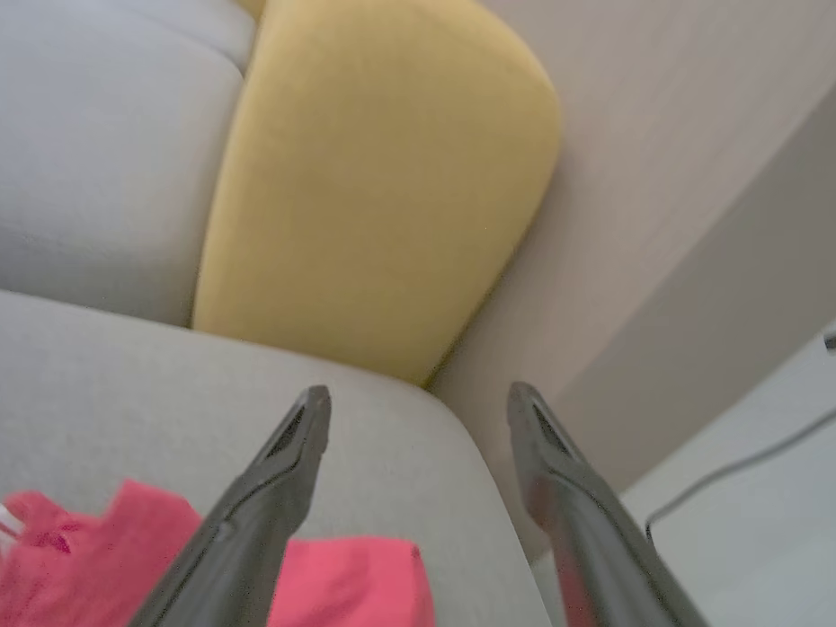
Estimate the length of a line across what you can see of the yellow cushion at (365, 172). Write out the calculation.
Real size: about 31.5 cm
Edges: (228, 139), (533, 214)
Size in pixels = sqrt((533 - 228)^2 + (214 - 139)^2) = 314 px
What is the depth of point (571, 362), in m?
0.442
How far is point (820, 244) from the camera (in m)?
0.403
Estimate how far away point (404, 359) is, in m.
0.584
